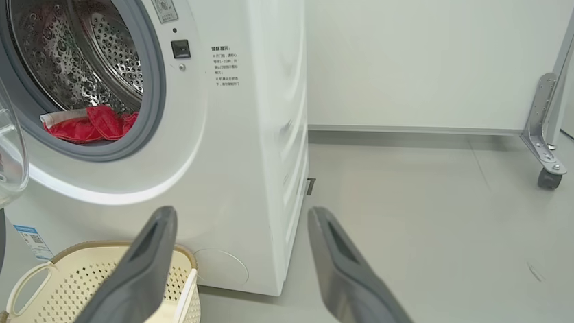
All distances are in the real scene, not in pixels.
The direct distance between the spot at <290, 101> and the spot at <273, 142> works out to 13.3 cm.
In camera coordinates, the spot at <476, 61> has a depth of 91.6 cm.
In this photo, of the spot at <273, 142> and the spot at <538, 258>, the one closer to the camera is the spot at <273, 142>.
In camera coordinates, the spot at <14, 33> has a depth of 51.3 cm.
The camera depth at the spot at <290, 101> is 57.3 cm.
